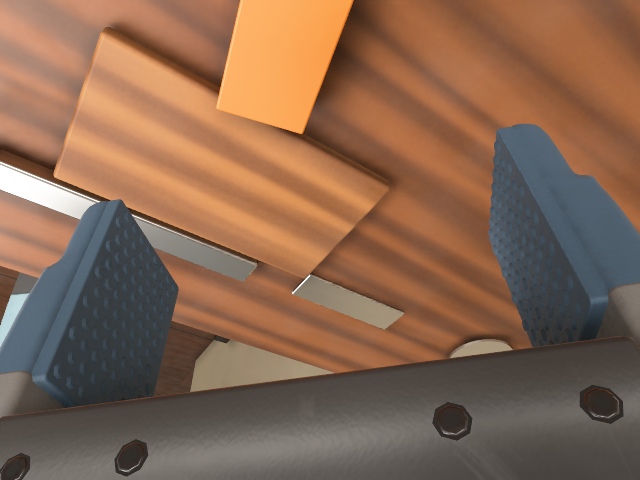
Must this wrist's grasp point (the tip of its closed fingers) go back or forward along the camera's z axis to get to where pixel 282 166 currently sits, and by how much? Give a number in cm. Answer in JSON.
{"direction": "forward", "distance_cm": 8.9}

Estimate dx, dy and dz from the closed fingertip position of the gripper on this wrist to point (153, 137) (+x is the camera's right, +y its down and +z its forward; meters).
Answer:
(-0.071, -0.039, 0.076)

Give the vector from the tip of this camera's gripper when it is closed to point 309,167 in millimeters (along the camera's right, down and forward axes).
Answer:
(-4, -28, 90)

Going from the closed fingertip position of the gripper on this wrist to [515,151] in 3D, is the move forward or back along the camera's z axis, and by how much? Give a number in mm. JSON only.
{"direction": "back", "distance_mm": 27}

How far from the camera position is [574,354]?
6.2 cm

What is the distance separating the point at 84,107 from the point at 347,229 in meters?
0.134

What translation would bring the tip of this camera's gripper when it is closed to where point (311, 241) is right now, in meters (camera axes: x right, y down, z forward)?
(-0.003, 0.007, 0.124)

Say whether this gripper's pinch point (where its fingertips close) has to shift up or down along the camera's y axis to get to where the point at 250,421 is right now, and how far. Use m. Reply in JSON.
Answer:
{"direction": "down", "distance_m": 0.031}

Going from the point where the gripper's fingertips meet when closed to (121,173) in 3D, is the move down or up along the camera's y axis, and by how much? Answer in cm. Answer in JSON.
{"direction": "up", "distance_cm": 2.5}

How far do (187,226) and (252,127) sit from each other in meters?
0.070

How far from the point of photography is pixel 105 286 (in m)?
0.110

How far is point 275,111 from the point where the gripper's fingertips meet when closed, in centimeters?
7.4

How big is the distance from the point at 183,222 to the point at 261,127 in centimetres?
7.0

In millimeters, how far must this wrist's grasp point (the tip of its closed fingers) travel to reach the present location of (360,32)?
95

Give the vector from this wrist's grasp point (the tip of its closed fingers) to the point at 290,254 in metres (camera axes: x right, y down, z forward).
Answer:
(-0.015, 0.014, 0.131)

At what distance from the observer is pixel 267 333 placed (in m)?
0.329

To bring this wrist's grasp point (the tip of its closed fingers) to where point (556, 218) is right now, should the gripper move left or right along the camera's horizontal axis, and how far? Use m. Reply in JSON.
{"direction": "right", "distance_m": 0.046}

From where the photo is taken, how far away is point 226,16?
181 mm

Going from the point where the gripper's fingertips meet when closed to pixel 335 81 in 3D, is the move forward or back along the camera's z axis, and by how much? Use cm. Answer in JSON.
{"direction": "forward", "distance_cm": 6.9}

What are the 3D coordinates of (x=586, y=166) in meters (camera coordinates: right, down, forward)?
(0.132, -0.036, 0.236)
